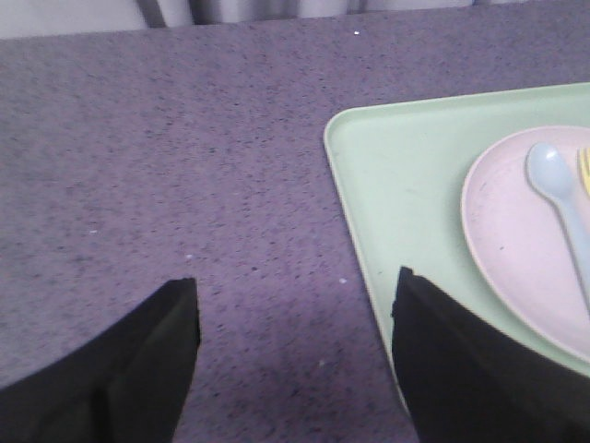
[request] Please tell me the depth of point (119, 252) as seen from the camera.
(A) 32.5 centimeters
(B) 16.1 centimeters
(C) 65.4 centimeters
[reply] A
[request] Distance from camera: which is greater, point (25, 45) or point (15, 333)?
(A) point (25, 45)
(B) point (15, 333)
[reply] A
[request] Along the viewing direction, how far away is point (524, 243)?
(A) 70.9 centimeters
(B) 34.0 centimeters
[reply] B
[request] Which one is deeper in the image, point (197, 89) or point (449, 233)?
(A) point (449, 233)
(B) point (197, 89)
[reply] B
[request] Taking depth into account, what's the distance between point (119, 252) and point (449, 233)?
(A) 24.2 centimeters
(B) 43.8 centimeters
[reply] A
